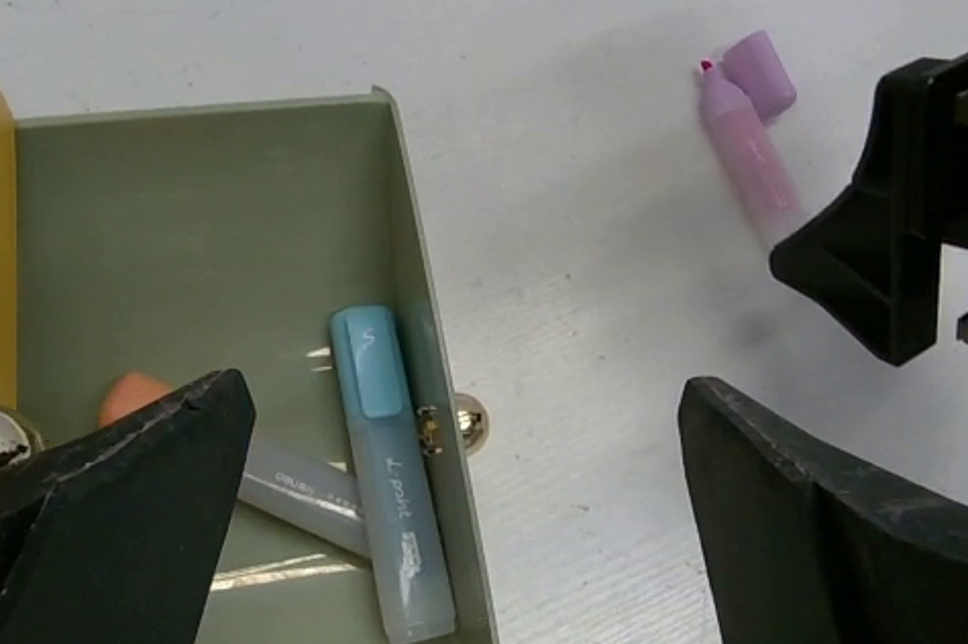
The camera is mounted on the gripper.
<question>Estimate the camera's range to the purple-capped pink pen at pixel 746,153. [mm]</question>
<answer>Roughly 377 millimeters.</answer>
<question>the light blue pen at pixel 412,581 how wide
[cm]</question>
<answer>Approximately 2.3 centimeters.</answer>
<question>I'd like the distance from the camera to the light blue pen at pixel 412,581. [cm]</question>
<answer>Its depth is about 26.4 centimeters.</answer>
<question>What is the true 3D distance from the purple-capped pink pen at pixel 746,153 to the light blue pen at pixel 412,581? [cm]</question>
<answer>~24.6 centimeters</answer>
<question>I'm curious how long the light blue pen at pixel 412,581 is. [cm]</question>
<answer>11.4 centimeters end to end.</answer>
